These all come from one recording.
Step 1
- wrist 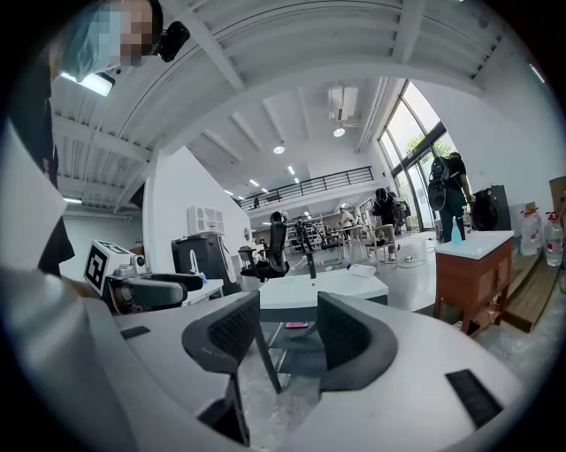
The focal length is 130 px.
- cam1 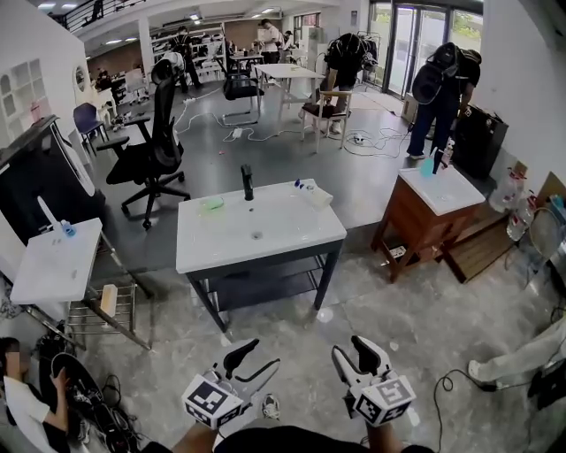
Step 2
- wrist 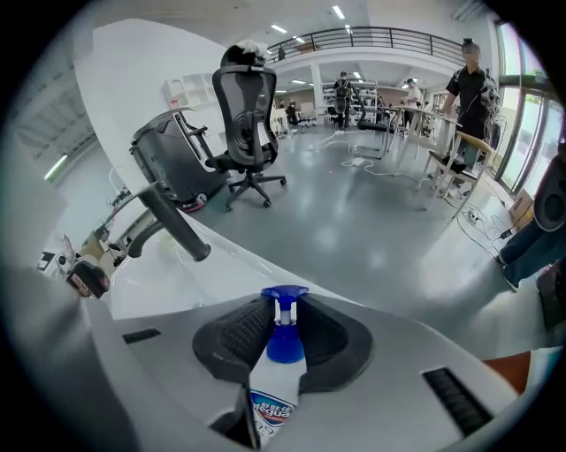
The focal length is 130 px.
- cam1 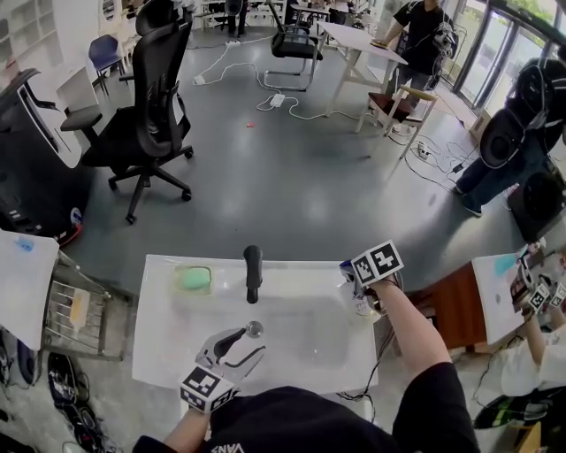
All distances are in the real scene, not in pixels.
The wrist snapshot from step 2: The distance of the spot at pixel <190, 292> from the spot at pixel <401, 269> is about 95cm.
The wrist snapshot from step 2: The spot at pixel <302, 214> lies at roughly 103cm from the camera.
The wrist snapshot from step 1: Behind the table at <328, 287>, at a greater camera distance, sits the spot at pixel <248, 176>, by 687cm.
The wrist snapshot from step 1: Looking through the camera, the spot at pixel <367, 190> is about 590cm away.
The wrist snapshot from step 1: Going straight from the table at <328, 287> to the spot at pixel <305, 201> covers 614cm.
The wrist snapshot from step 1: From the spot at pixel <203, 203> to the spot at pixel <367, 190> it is 690cm.
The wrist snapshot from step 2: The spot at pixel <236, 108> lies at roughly 62cm from the camera.
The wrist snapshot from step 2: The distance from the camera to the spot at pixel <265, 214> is 110cm.
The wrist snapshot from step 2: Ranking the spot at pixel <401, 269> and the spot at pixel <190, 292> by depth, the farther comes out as the spot at pixel <401, 269>.
